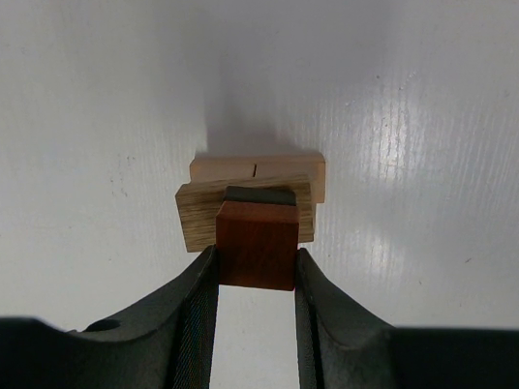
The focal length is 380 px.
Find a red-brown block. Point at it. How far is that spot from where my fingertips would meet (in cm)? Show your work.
Where the fingertips would meet: pixel (257, 253), depth ≈ 14.9 cm
Red-brown block: pixel (258, 244), depth ≈ 14.1 cm
Forward = object depth - fingertip depth = 14.1 - 14.9 = -0.8 cm
Right of the fingertips ≈ 0.1 cm
Down from the fingertips ≈ -0.4 cm
Total distance = sqrt(forward^2 + right^2 + down^2) = sqrt((-0.8)^2 + 0.1^2 + (-0.4)^2) = 0.9 cm
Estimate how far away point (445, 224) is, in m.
0.23
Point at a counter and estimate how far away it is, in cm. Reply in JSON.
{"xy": [448, 119], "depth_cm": 20.8}
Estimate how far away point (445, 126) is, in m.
0.21
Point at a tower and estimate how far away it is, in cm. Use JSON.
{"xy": [197, 224], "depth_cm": 17.1}
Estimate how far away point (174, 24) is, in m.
0.19
